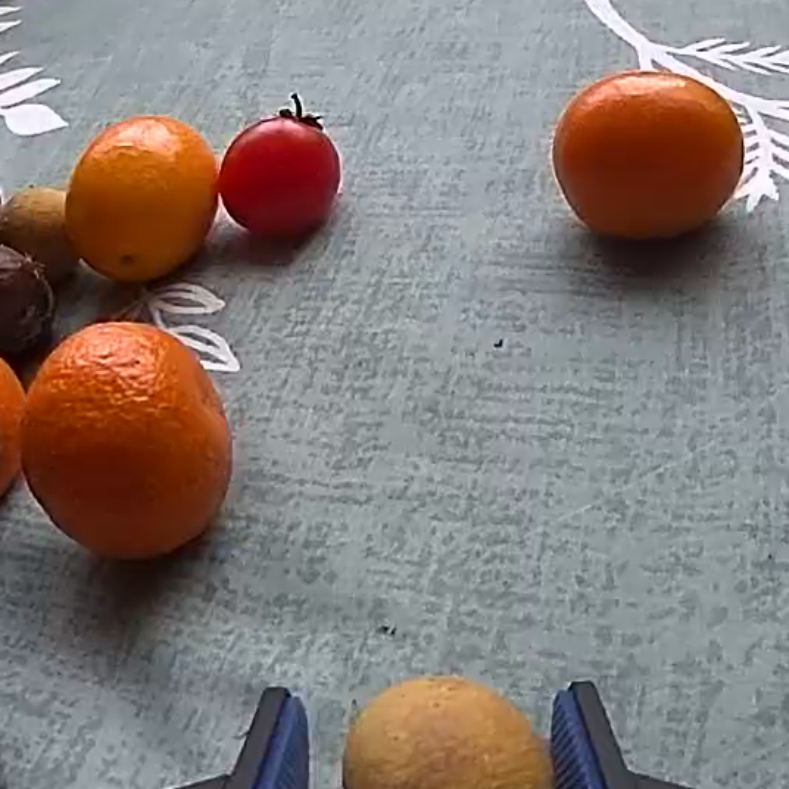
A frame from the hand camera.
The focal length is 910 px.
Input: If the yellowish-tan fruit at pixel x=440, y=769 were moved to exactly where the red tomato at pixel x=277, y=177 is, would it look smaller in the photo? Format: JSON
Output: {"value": "yes"}
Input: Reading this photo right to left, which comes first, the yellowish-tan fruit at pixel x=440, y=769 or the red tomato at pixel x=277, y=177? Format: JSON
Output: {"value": "the yellowish-tan fruit"}
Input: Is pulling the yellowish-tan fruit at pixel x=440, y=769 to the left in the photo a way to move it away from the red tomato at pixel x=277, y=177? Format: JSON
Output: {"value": "no"}
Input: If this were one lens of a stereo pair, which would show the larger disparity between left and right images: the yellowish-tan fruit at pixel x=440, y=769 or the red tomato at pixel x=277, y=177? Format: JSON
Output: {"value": "the yellowish-tan fruit"}
